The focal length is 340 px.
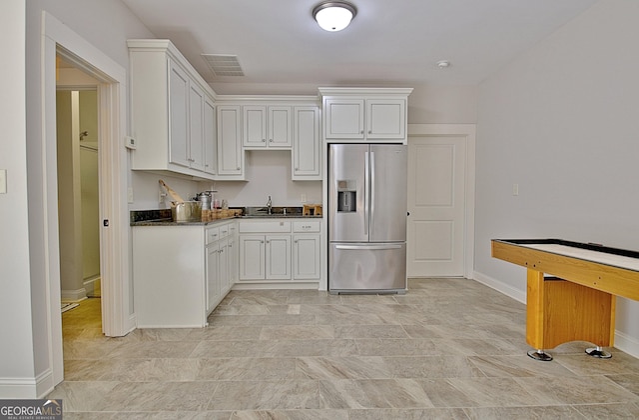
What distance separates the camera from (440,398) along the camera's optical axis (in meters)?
1.82

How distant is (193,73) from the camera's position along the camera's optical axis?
3318mm

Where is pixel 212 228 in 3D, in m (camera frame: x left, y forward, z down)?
(0.97, 3.02, 0.17)

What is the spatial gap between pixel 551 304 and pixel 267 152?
350cm

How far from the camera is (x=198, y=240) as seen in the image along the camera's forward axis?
2.80m

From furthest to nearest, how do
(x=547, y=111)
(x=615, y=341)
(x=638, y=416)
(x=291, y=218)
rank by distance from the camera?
(x=291, y=218) > (x=547, y=111) > (x=615, y=341) > (x=638, y=416)

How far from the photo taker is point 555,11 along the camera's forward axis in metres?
2.74

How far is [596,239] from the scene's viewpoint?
2598mm

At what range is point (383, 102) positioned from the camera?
3.89 meters

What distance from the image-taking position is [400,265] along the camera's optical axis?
3.87 meters

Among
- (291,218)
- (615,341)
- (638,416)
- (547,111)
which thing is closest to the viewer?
(638,416)

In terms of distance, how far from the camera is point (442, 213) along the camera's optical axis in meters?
4.63

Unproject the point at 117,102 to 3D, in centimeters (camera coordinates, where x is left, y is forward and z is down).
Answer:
(155, 258, -82)

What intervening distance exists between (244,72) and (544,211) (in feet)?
11.8

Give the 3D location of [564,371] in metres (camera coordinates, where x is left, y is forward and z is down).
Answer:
(-1.53, 2.10, 1.01)

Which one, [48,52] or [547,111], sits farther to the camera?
[547,111]

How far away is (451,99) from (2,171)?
4.56 m

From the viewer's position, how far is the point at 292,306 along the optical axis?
3.41 metres

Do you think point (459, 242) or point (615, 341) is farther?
point (459, 242)

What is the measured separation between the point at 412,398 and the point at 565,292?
53.0 inches

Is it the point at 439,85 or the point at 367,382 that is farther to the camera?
the point at 439,85

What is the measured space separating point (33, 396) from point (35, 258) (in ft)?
2.37

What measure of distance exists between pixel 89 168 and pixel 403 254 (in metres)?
3.87
